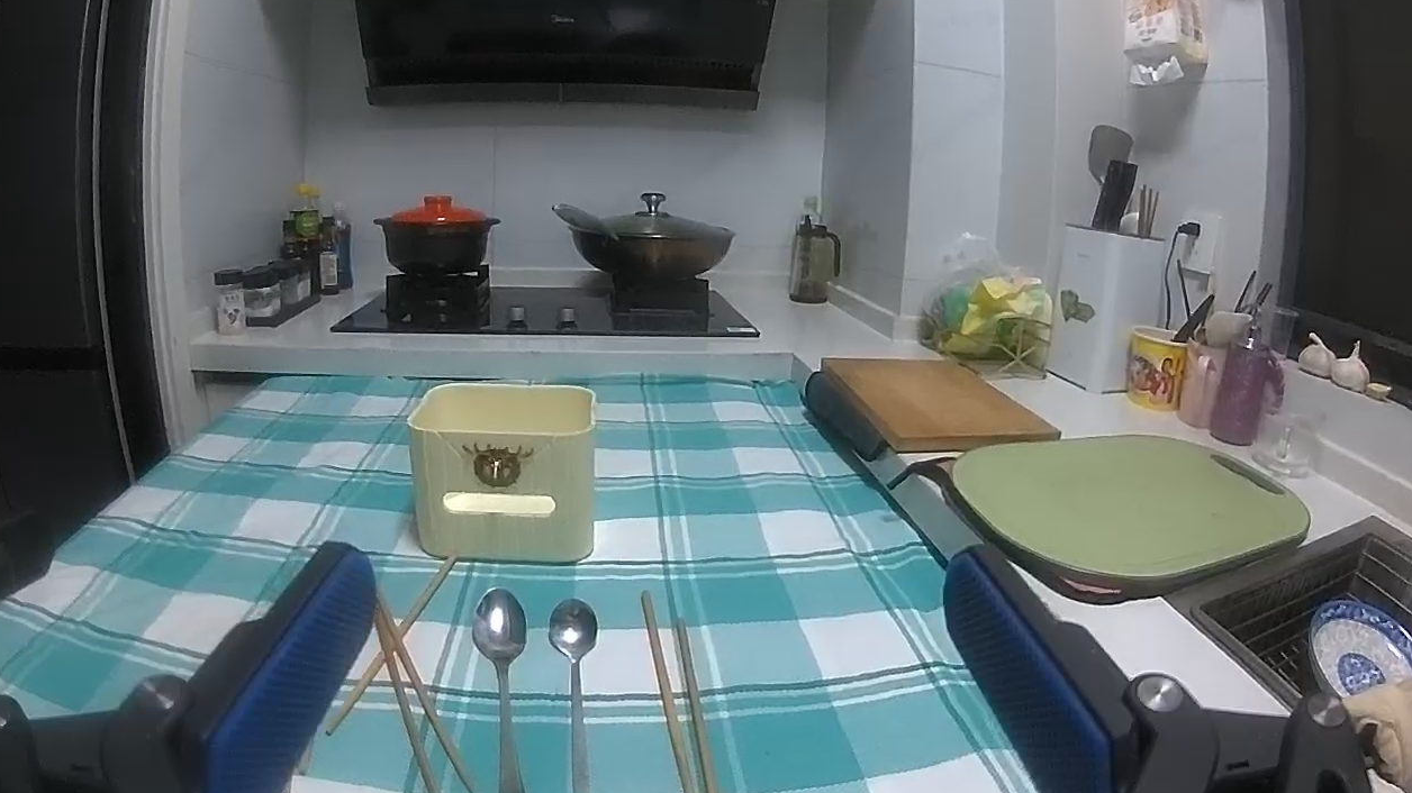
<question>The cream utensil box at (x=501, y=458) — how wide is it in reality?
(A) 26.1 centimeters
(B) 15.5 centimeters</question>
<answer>(B)</answer>
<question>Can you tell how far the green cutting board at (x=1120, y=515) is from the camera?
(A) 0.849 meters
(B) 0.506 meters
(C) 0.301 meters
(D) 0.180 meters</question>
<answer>(B)</answer>
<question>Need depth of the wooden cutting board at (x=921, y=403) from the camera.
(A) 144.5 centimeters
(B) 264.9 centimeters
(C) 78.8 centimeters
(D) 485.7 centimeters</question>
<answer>(C)</answer>
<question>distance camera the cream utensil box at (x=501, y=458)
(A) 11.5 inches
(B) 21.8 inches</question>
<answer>(B)</answer>
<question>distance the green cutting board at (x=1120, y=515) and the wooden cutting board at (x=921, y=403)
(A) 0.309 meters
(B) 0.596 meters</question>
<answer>(A)</answer>
